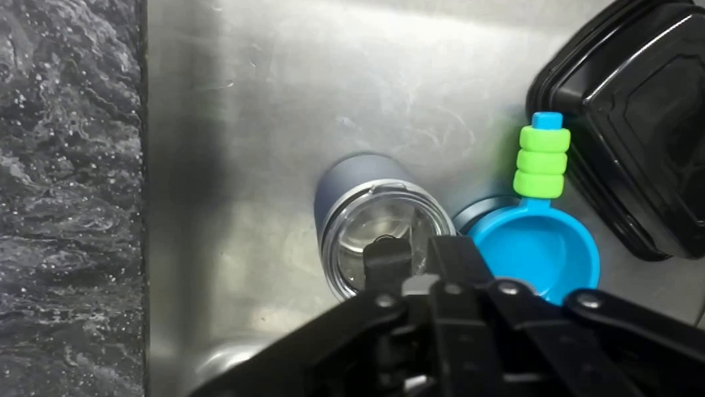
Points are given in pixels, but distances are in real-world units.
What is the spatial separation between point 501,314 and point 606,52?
0.324 m

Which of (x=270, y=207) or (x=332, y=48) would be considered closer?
(x=332, y=48)

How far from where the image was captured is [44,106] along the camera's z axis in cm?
24.2

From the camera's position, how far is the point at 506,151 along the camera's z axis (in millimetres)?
404

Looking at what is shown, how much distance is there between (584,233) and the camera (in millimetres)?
387

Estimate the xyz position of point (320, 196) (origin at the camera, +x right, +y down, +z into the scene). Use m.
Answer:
(-0.025, -0.001, 0.380)

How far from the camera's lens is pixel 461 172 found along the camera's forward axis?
0.407 m

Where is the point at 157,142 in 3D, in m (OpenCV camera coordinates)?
(-0.150, -0.043, 0.381)

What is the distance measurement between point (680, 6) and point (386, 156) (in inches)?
9.42

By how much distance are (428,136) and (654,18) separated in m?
0.185

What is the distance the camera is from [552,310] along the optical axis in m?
0.116

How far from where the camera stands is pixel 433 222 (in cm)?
31.7

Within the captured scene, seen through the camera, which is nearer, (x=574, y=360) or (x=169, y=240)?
(x=574, y=360)

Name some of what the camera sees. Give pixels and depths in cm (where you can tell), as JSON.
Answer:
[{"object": "black container", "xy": [680, 128], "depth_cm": 36.1}, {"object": "green-banded handle", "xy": [541, 162], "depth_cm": 36.5}, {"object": "round clear lid", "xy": [368, 225]}]

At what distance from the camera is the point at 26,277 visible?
26.7cm

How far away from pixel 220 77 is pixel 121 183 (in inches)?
5.65

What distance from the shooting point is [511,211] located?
0.384m
